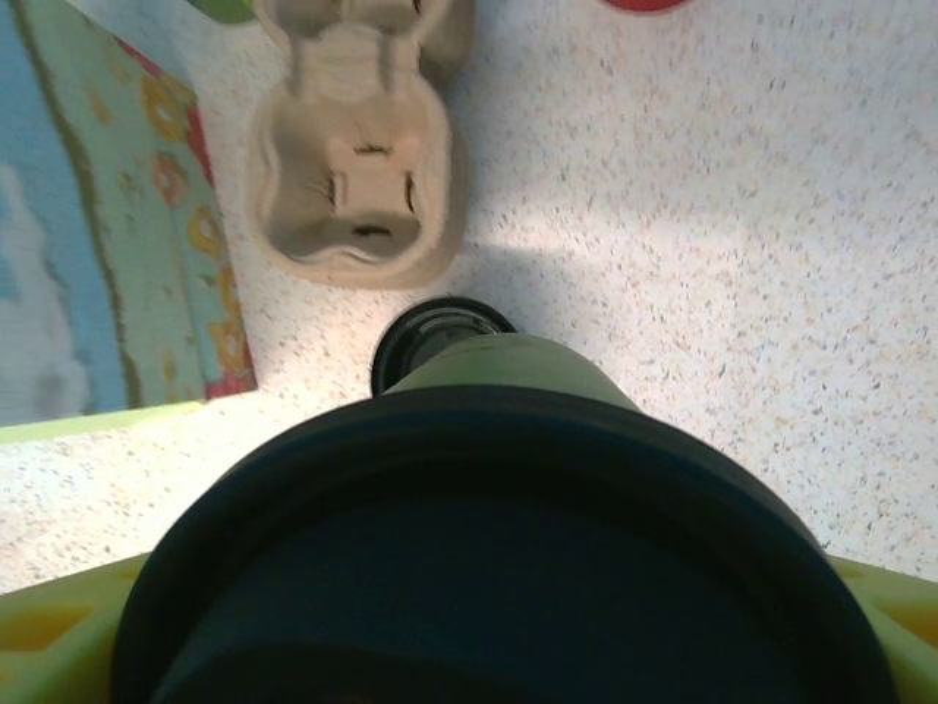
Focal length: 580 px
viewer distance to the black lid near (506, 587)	2.0 inches
